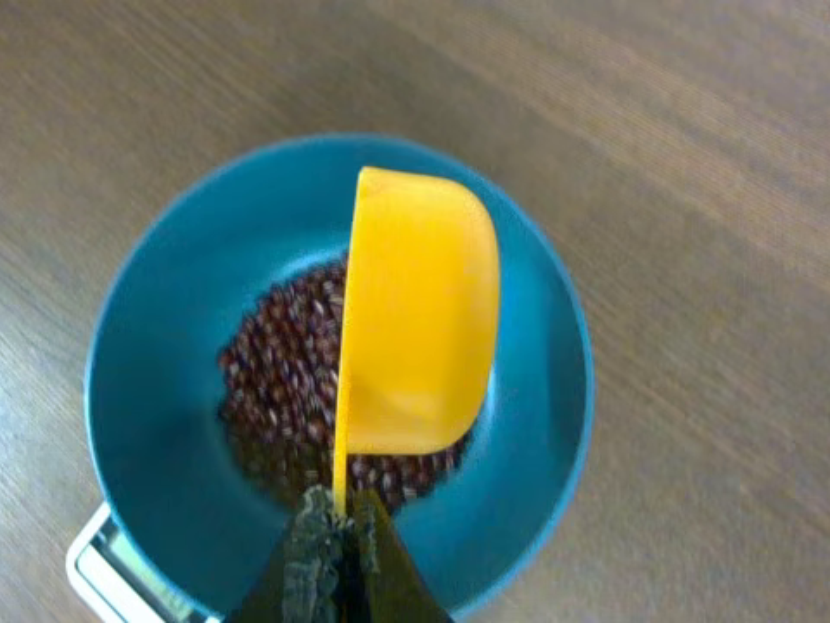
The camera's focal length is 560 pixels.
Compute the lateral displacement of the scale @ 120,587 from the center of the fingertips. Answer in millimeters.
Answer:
Left 107 millimeters.
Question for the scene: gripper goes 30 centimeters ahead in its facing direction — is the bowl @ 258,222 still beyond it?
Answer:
No.
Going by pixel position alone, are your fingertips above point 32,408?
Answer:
No.
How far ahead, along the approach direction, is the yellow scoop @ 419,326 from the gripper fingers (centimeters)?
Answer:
Approx. 1.9 centimeters.
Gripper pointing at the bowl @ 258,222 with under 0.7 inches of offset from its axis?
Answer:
No.
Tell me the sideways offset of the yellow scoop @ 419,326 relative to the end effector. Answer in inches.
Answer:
Right 0.5 inches.
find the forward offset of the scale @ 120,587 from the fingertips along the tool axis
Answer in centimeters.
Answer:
Approx. 11.0 centimeters.
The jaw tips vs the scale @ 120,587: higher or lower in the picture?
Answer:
Higher.
